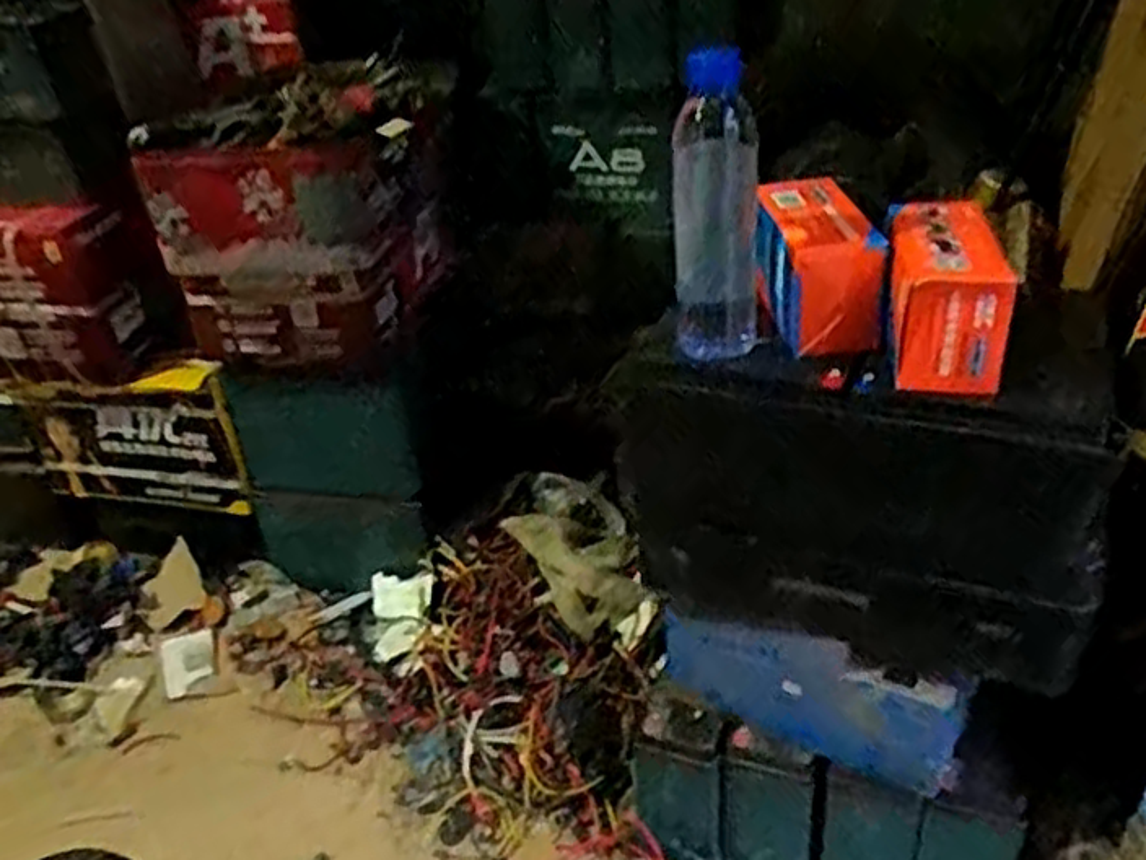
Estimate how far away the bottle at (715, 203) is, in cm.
68.9
